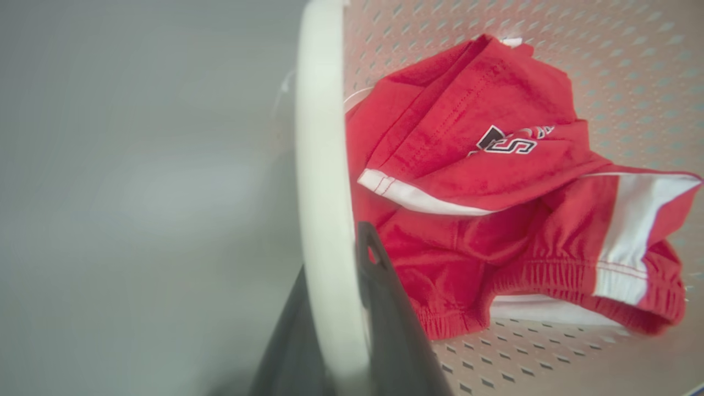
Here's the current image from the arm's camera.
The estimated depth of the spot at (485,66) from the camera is 18.3 cm.
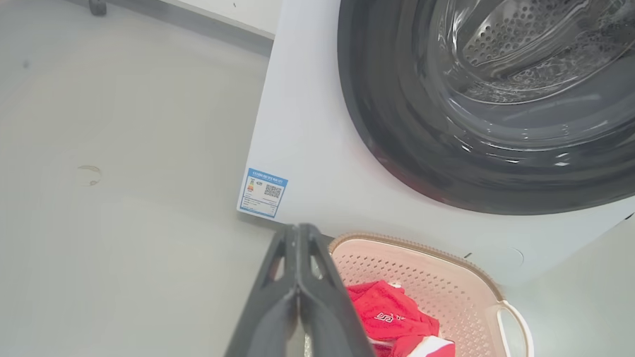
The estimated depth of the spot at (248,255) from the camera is 62.9 cm.
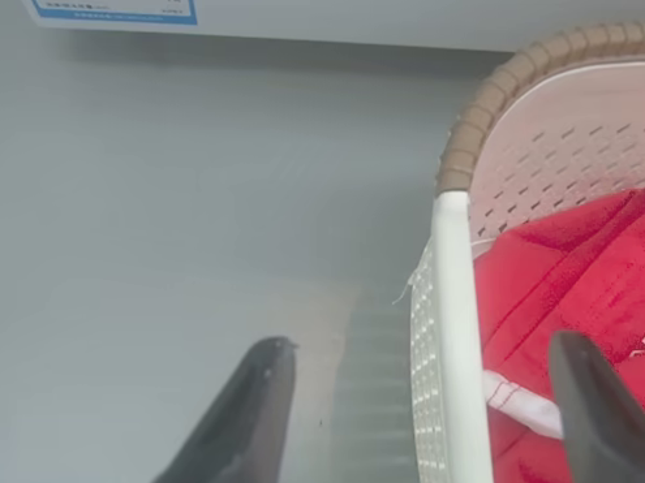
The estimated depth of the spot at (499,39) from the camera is 33.5 cm.
